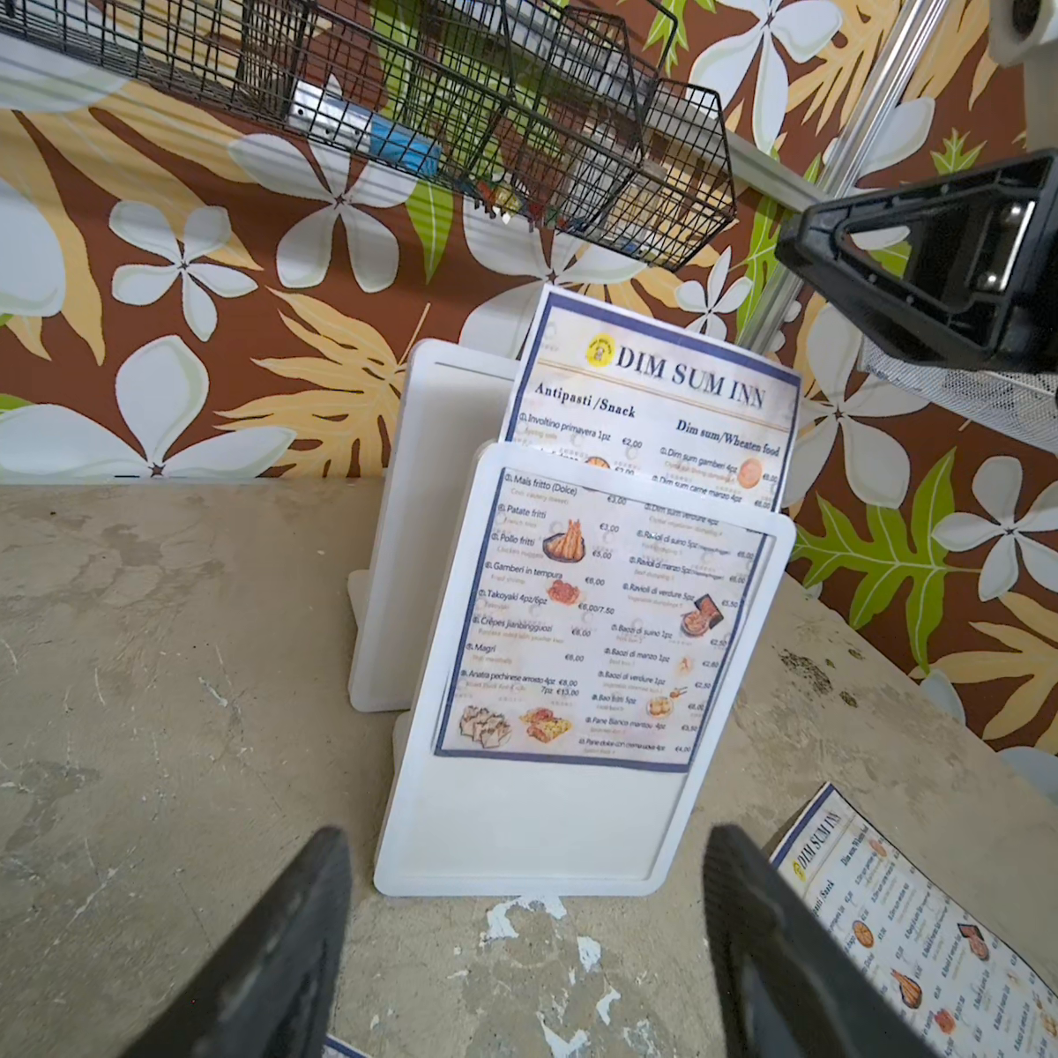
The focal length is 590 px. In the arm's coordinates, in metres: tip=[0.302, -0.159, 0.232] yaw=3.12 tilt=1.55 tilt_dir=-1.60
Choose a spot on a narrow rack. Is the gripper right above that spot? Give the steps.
Narrow rack: pixel (518, 834)
Spot straight below the gripper: below the picture
Offset right in the picture ~ 0.054 m
Offset up in the picture ~ 0.139 m
Picture right, in the arm's axes = (cos(yaw), sin(yaw)) = (cos(3.12), sin(3.12)) = (-1.000, 0.022)
Picture up, in the arm's axes = (-sin(yaw), cos(yaw)) = (-0.022, -1.000)
Move = offset right * picture right + offset up * picture up = 0.054 * (-1.000, 0.022) + 0.139 * (-0.022, -1.000) = (-0.057, -0.138) m
Goal = tip + move = (0.302, -0.159) + (-0.057, -0.138) = (0.245, -0.297) m
Distance to move = sqrt((-0.057)**2 + (-0.138)**2) = 0.149 m
Lined up (within 0.02 m)? 0.149 >= 0.02, so no
